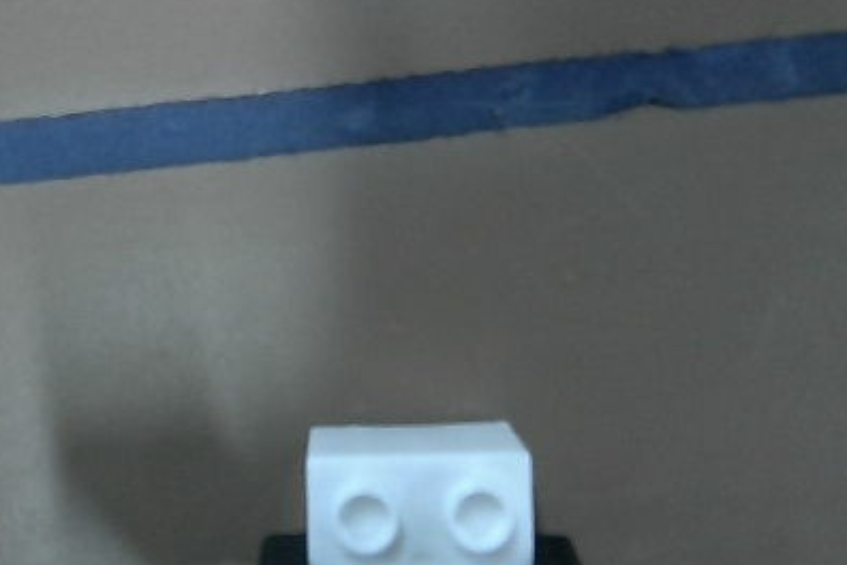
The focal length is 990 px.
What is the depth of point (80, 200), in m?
0.163
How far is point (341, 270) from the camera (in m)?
0.164
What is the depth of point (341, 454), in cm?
14.7
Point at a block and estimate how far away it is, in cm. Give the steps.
Pixel: (418, 508)
Edge pixels: (308, 553), (531, 547)
Apparent span = sqrt((531 - 308)^2 + (553 - 547)^2) = 223 px
Actual span ≈ 3.3 cm
Depth = focal length * actual span / apparent span = 990 * 3.3 / 223 = 14.7 cm
